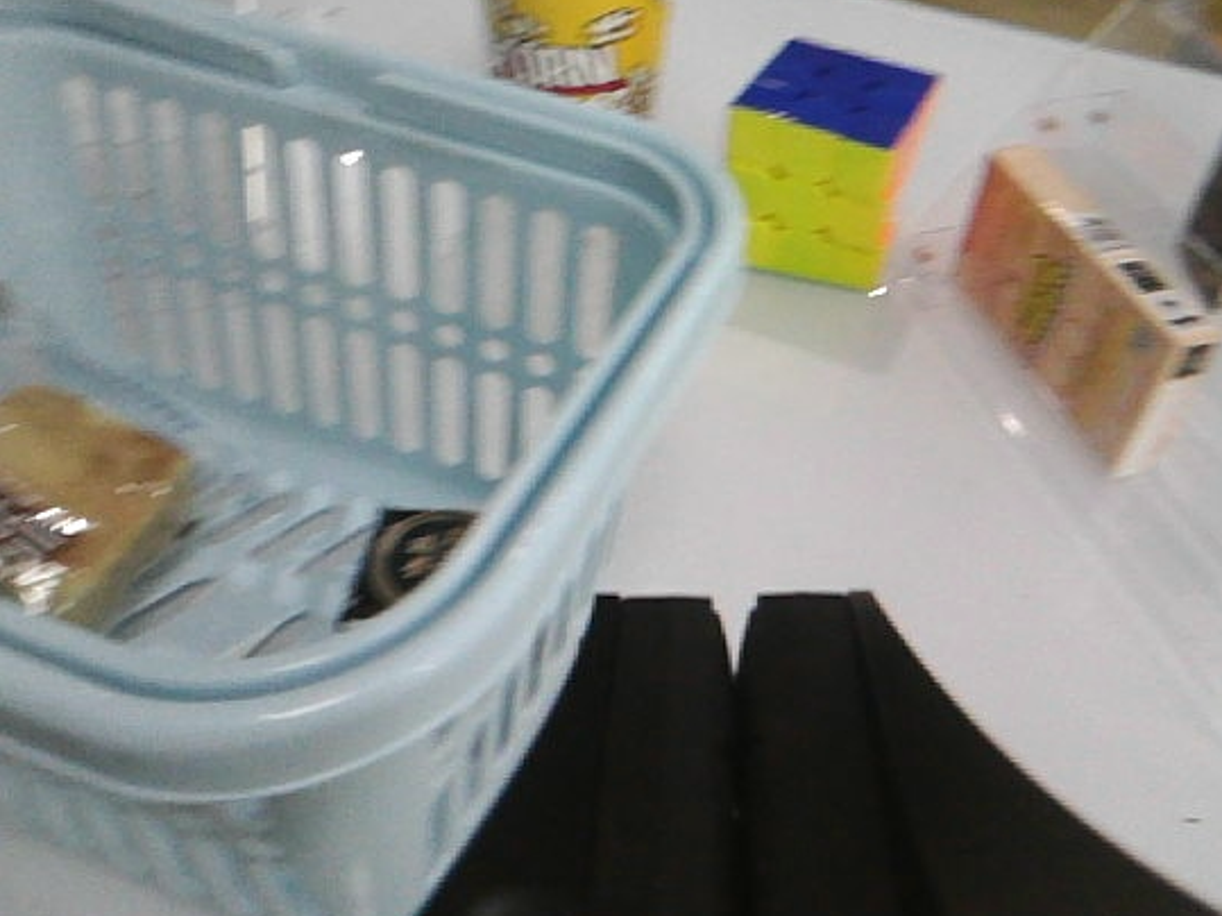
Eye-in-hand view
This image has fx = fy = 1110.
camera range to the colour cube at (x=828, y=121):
55.4cm
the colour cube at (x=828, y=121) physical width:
8.8cm
